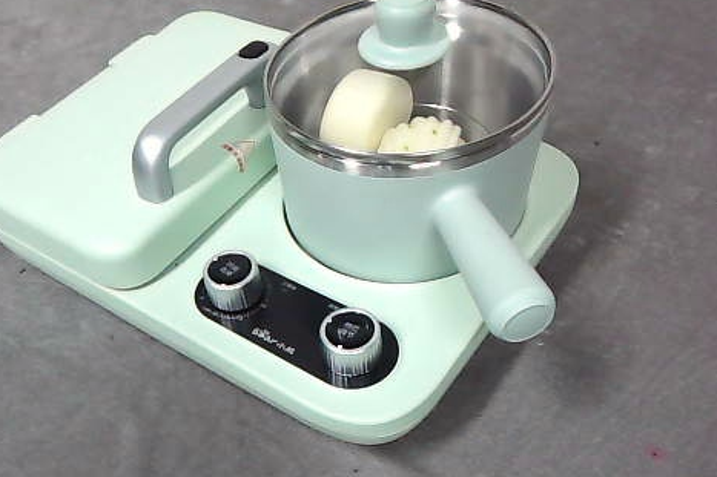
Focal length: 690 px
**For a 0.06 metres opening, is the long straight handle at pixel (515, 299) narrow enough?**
yes

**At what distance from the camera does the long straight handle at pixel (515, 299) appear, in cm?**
30.9 centimetres

